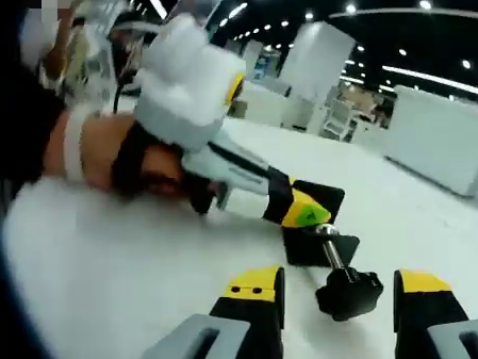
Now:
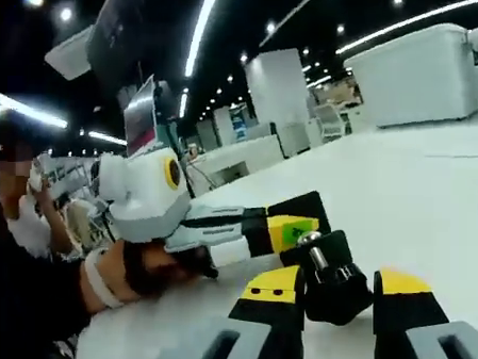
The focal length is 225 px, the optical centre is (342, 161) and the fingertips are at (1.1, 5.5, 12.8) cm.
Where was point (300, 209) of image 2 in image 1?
[322, 198]
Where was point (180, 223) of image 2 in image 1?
[207, 143]
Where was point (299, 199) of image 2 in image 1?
[327, 189]
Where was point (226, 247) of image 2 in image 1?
[246, 198]
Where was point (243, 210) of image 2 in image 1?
[267, 166]
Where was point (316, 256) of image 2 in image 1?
[331, 251]
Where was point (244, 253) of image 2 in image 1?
[258, 212]
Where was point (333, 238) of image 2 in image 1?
[348, 240]
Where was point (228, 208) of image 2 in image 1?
[253, 154]
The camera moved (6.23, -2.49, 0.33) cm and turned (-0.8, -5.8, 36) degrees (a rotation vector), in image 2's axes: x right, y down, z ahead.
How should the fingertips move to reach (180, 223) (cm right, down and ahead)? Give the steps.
Same point in image 1: (207, 143)
Lens distortion: too large to triangulate
Depth ≈ 15.0 cm
Right of the camera ≈ -13.8 cm
Down from the camera ≈ 5.2 cm
Offset = (right, down, depth) - fingertips = (-13.8, 5.2, 15.0) - (1.1, 5.5, 12.8) = (-14.9, -0.3, 2.2) cm
If I closed now, would that point be between the fingertips? no
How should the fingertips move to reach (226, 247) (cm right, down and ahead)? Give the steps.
Same point in image 1: (246, 198)
Lens distortion: too large to triangulate
Depth ≈ 14.1 cm
Right of the camera ≈ -8.5 cm
Down from the camera ≈ 6.3 cm
Offset = (right, down, depth) - fingertips = (-8.5, 6.3, 14.1) - (1.1, 5.5, 12.8) = (-9.6, 0.8, 1.3) cm
If I closed now, would that point be between the fingertips? no
